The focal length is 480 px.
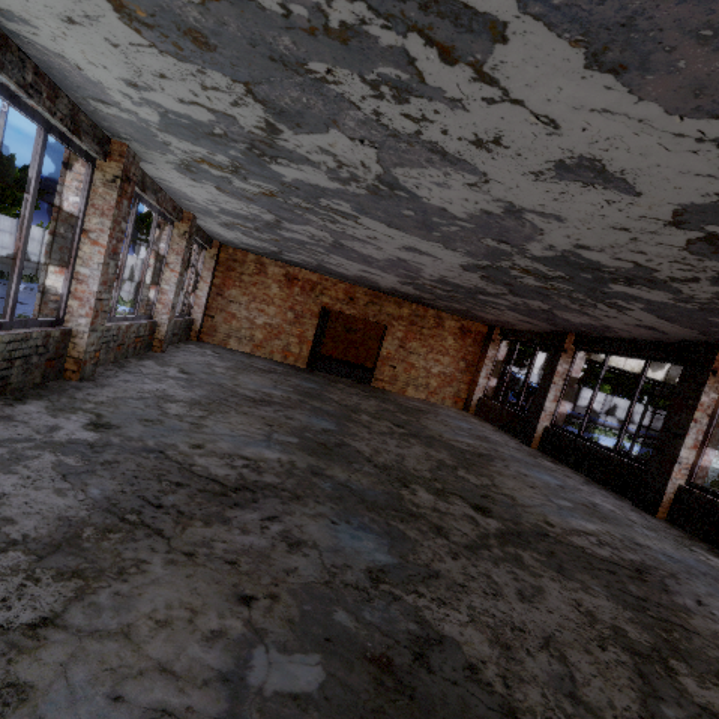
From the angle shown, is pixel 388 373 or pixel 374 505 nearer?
pixel 374 505

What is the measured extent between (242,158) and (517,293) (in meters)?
5.58

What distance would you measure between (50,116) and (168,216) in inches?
213

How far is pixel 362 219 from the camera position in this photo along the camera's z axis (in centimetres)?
683

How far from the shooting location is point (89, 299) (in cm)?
658

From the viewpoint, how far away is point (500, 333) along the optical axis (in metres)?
16.9

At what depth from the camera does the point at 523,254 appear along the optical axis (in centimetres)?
612

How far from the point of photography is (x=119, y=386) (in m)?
7.02

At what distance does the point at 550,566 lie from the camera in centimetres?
462

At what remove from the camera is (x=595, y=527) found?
6.53m

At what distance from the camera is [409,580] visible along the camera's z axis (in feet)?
11.7

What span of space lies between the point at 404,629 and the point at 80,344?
582cm

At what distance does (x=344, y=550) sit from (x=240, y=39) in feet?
11.8

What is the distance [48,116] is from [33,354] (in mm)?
2553

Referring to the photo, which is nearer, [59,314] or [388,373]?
[59,314]

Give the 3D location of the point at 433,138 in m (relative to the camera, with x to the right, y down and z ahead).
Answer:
(0.54, -1.59, 3.64)

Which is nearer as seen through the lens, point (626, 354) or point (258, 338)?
point (626, 354)

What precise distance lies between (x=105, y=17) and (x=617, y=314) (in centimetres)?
791

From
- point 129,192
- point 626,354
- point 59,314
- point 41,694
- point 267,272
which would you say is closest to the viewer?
point 41,694

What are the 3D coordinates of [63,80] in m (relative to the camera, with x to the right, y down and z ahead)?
(-2.77, -2.59, 4.77)

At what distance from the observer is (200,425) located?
20.3 ft

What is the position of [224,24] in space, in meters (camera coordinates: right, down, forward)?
(-0.78, -1.93, 2.97)

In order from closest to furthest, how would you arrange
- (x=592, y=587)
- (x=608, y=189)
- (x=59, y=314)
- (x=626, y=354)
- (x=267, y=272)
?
(x=608, y=189), (x=592, y=587), (x=59, y=314), (x=626, y=354), (x=267, y=272)
